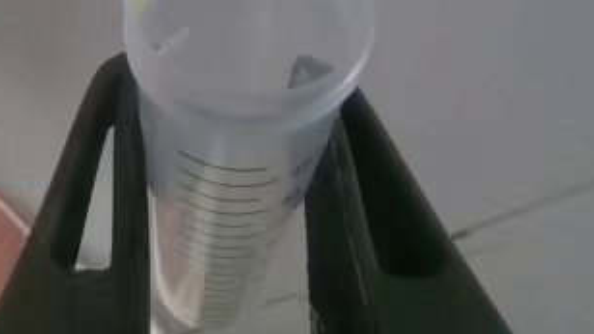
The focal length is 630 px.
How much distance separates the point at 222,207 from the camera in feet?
0.372

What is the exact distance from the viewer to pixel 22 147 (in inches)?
11.52

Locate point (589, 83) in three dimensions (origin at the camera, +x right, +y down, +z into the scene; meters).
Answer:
(0.109, -0.033, 0.263)

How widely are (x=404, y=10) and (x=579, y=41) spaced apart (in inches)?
2.53

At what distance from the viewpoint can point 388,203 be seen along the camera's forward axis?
0.094 metres

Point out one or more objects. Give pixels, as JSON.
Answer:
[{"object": "empty clear tube", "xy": [242, 97]}]

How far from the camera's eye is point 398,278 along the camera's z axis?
8.3cm

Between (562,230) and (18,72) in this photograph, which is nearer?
(18,72)

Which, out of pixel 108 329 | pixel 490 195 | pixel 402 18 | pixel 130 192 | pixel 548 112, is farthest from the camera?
pixel 490 195

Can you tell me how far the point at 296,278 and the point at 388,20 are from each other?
0.580ft

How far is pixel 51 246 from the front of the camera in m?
0.080

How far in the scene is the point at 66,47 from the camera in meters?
0.250

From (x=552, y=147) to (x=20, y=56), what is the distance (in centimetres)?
22.9

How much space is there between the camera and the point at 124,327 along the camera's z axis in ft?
0.239

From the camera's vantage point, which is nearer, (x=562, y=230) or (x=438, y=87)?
(x=438, y=87)

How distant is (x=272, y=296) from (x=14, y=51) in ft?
0.678

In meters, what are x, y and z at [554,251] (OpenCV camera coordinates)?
(0.119, 0.039, 0.333)

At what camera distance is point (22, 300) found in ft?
0.239
